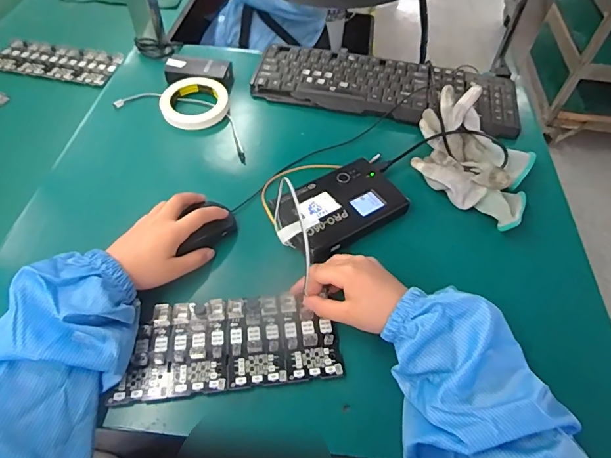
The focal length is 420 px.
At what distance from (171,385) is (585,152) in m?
1.93

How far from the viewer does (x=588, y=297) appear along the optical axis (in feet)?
1.60

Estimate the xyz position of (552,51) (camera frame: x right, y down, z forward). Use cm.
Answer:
(105.9, -76.3, 179.5)

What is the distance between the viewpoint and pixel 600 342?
0.47 meters

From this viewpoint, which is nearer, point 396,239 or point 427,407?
point 427,407

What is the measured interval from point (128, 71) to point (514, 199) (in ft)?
2.17

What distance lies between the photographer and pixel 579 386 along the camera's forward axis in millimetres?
461

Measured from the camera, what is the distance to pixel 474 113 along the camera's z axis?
2.120 ft

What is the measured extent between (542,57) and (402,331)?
6.362 ft

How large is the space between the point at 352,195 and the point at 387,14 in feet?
7.10

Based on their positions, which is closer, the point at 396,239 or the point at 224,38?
the point at 396,239

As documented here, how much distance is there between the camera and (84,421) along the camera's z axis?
0.38 m

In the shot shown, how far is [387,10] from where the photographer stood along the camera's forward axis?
7.573 ft

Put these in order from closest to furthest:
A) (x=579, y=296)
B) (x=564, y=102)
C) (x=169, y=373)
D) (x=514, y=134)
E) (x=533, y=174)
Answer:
(x=169, y=373), (x=579, y=296), (x=533, y=174), (x=514, y=134), (x=564, y=102)

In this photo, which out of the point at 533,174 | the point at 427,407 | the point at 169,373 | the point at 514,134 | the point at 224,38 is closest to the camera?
the point at 427,407

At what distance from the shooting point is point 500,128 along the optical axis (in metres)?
0.65

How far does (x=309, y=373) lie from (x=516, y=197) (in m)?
0.35

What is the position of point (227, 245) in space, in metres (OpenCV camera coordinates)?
(-0.096, 0.021, 0.515)

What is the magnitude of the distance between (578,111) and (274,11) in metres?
1.33

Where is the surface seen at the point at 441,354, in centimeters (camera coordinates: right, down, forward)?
(12.1, 11.3, 37.4)

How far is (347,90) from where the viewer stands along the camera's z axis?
2.231 ft

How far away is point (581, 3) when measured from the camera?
61.06 inches

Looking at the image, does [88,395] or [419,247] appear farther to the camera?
[419,247]
